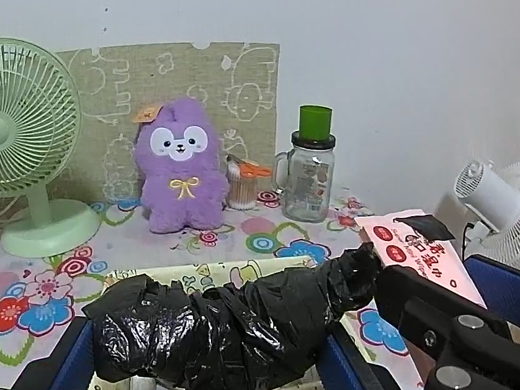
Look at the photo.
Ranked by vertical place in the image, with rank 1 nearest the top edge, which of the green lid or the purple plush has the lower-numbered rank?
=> The green lid
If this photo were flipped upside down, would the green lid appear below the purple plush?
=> Yes
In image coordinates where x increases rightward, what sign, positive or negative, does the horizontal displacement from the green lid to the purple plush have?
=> Negative
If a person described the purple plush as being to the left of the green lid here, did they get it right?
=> Yes
